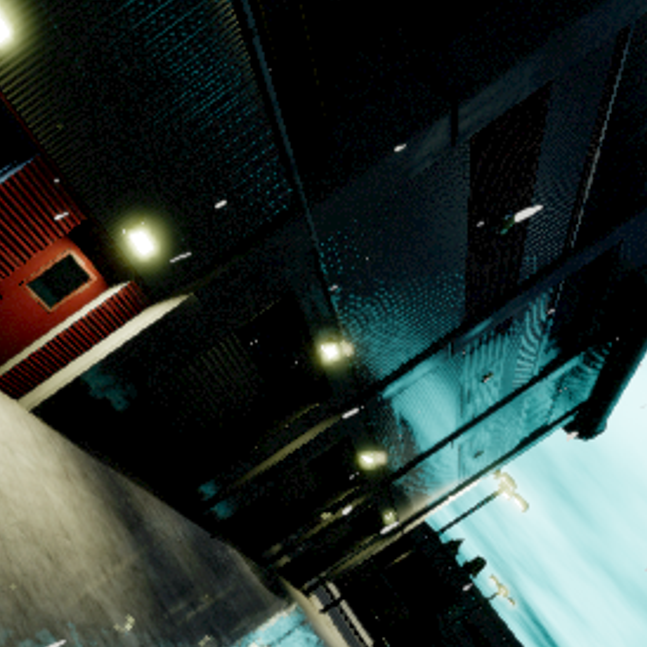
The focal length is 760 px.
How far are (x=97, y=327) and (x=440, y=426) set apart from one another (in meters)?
15.8

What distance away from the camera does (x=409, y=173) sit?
39.2ft

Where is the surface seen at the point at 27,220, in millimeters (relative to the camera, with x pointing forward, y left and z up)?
(8144, 3329, 1152)

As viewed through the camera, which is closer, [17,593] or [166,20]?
[17,593]

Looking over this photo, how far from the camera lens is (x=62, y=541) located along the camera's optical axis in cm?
816

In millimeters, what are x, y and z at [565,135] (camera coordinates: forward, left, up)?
(14616, -4069, 3209)

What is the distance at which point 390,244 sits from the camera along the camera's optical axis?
13.7 metres

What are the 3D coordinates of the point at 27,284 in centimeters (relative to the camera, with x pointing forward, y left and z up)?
(902, 371, 49)

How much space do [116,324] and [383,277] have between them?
5.66m

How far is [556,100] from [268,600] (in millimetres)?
14203

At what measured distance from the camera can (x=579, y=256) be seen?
19171mm

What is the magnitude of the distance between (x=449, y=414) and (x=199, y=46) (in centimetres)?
1758

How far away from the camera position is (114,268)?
9.80 meters

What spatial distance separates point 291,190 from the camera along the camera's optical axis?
10.7 meters

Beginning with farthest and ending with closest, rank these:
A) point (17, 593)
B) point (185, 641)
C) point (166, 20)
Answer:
1. point (185, 641)
2. point (166, 20)
3. point (17, 593)

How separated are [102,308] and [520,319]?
13480mm

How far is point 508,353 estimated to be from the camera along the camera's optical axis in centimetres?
2255

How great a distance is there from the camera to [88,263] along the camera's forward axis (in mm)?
9417

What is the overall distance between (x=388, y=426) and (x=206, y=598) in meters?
9.08

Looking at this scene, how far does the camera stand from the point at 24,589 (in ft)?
21.0

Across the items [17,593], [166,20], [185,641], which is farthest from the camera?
[185,641]
